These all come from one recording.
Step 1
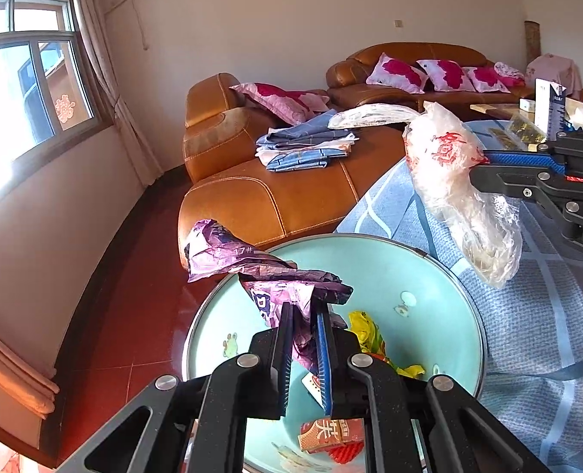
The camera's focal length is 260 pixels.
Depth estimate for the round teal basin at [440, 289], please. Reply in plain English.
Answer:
The camera depth at the round teal basin at [440, 289] is 19.2 cm.
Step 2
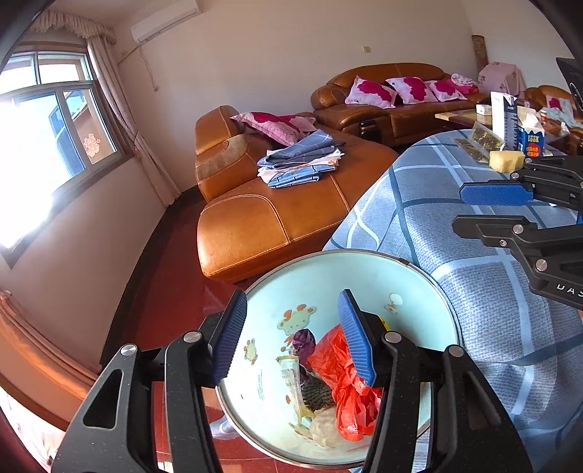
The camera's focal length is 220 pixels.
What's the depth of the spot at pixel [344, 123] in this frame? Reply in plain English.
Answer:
From the lens, the spot at pixel [344, 123] is about 160.7 cm away.
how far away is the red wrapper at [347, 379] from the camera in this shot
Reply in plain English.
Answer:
From where the picture was taken, the red wrapper at [347, 379] is about 18.9 cm away.
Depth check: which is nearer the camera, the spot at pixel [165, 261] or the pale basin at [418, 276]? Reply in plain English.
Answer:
In the comparison between the spot at pixel [165, 261] and the pale basin at [418, 276], the closer to the camera is the pale basin at [418, 276].
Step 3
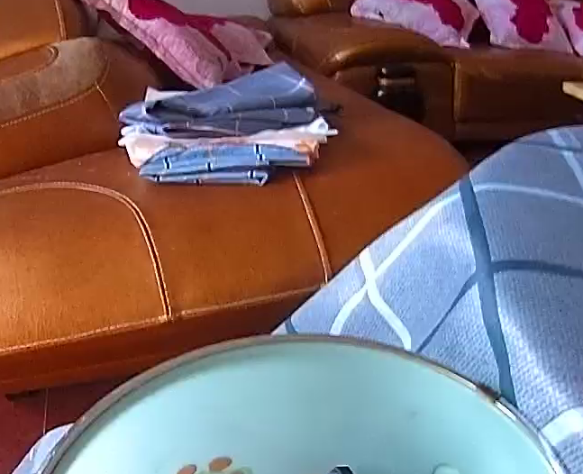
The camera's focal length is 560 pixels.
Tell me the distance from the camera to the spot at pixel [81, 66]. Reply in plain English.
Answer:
The spot at pixel [81, 66] is at a depth of 111.4 cm.
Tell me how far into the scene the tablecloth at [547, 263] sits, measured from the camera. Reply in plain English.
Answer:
The tablecloth at [547, 263] lies at roughly 29.2 cm from the camera.
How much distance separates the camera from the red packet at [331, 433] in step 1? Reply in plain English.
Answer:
Measured from the camera, the red packet at [331, 433] in step 1 is 24.8 cm away.
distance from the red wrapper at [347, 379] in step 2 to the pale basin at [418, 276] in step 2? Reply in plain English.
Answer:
Straight-line distance, the red wrapper at [347, 379] in step 2 to the pale basin at [418, 276] in step 2: 12.5 cm.
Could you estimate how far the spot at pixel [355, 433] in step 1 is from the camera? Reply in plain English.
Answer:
From where the picture was taken, the spot at pixel [355, 433] in step 1 is about 23.6 cm away.
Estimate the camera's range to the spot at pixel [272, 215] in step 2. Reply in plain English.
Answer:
The distance from the camera to the spot at pixel [272, 215] in step 2 is 84.5 cm.
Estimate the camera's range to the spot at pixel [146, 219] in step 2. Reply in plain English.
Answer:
The estimated depth of the spot at pixel [146, 219] in step 2 from the camera is 185.7 cm.
